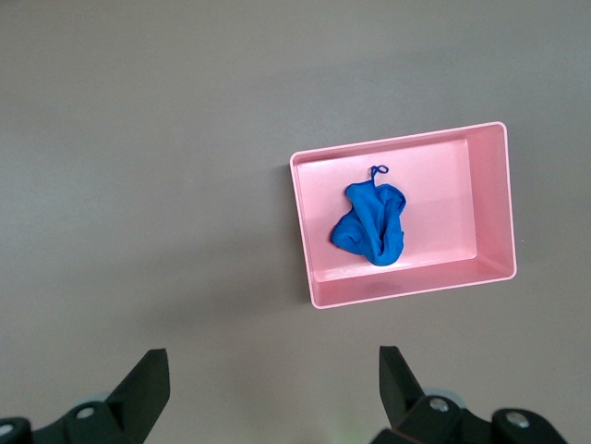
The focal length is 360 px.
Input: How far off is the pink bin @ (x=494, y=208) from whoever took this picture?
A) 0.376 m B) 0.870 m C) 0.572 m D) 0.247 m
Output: C
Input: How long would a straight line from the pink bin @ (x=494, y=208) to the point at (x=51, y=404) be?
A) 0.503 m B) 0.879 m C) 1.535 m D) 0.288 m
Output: B
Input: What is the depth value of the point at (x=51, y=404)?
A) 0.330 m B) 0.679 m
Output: B
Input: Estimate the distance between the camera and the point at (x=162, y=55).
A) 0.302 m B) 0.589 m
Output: B
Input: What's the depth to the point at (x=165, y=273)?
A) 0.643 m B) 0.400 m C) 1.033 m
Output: A
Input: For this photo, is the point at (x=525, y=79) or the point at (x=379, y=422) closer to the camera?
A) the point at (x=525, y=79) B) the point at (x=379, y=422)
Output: A
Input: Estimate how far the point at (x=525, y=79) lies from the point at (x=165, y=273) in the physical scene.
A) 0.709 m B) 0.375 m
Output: A
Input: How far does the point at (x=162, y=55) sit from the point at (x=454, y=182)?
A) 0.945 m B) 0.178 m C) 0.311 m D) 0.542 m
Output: D
